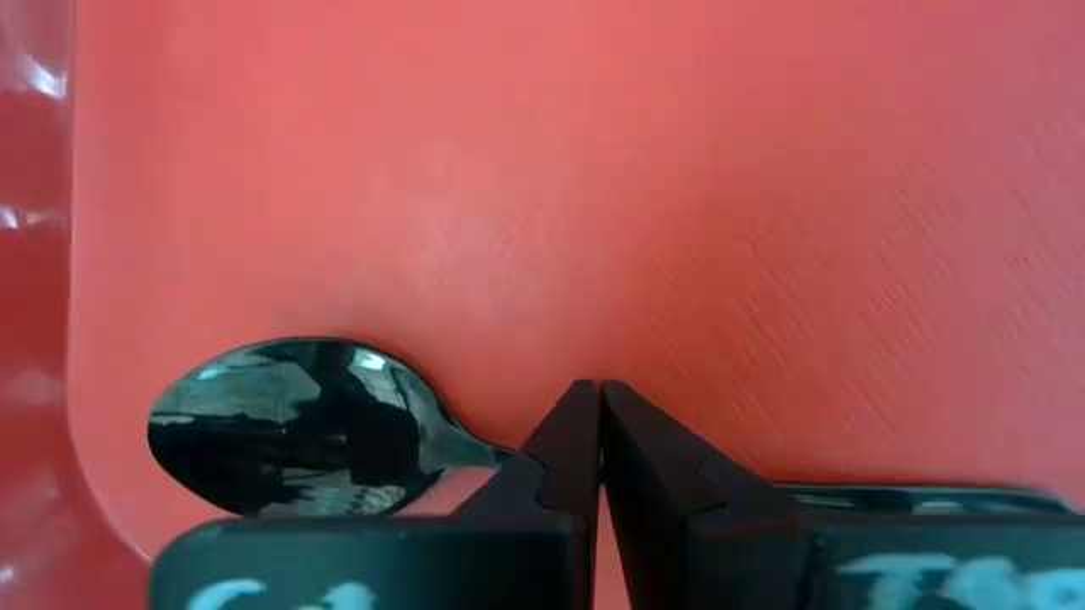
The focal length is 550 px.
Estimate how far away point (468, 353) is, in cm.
11.5
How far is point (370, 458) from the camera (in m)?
0.110
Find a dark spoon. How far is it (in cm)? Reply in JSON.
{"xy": [299, 444], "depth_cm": 10.9}
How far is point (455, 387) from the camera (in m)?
0.115
